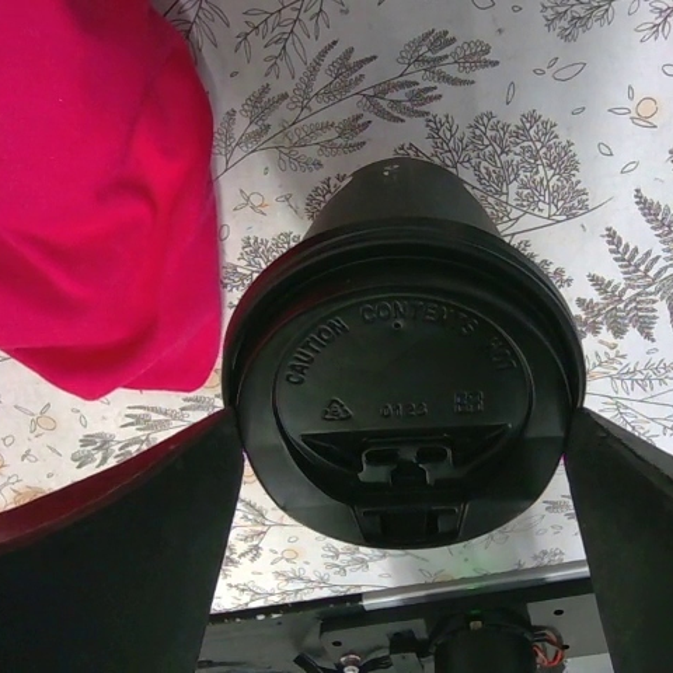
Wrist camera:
The photo places the black lid located at (x=401, y=377) at a depth of 0.135 m.
The black lid located at (x=401, y=377) is approximately 0.084 m in width.
